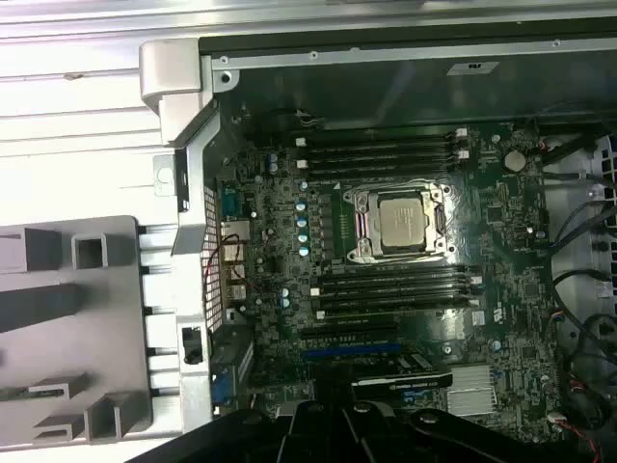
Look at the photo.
Distance of the spot at column 379, row 318 from camera < 80 centimeters? Yes or no?
Answer: yes
Depth-wise, the spot at column 77, row 256 or the spot at column 274, row 96: which comes first?
Answer: the spot at column 274, row 96
I'm wondering how far the spot at column 77, row 256 is from the spot at column 187, row 28.
Answer: 24.6 centimeters
How far does the camera sit from the spot at column 141, row 382?
Answer: 36.2 centimeters
How much distance separates the camera from the spot at column 50, row 130?
Answer: 37.6 centimeters
Give an estimate of the distance between the spot at column 379, row 318 and the spot at column 274, row 96.
Answer: 21.4 centimeters
Say the depth of the spot at column 187, row 28.
Answer: 38.2 centimeters
